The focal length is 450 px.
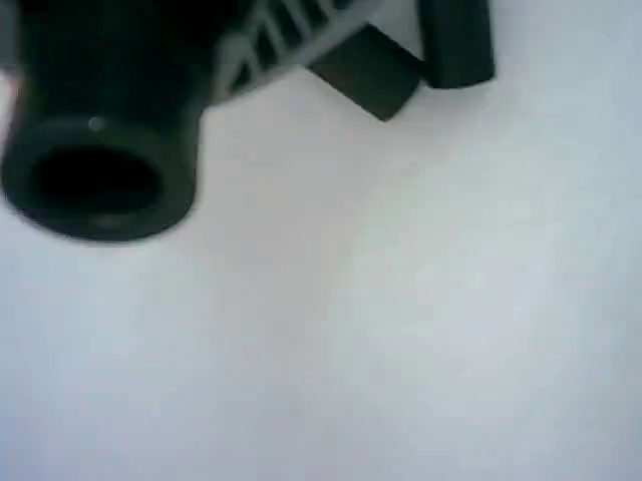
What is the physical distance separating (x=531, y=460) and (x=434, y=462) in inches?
1.88

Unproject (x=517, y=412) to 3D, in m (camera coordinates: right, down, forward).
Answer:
(0.105, 0.093, 0.237)

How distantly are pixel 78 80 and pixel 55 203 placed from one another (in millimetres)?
18

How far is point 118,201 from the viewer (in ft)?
0.21

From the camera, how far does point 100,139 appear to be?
54mm

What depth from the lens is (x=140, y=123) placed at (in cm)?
5.4

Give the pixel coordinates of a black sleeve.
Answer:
[95,151]

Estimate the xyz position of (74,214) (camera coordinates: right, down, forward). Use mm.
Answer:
(-34, -3, 64)

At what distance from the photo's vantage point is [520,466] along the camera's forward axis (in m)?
0.23

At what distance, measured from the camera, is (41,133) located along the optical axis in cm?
5.4

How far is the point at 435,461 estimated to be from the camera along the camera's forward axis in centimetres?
23.2

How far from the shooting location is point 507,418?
9.31 inches

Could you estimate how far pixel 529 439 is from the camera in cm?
23.3
